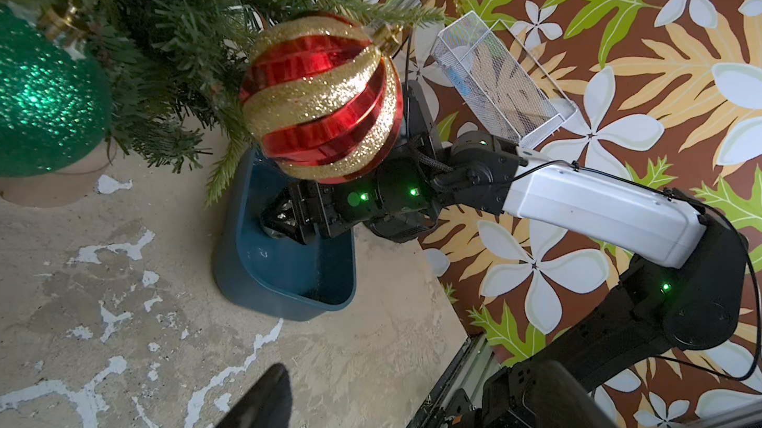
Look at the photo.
**Question:** If only the right half of the picture were kept, would the green bauble at (12, 104) be cropped out?
**Answer:** yes

**Question:** Suppose something hits the red bauble at (322, 98) on the side next to the green bauble at (12, 104). Does the red bauble at (322, 98) move left or right in the image?
**Answer:** right

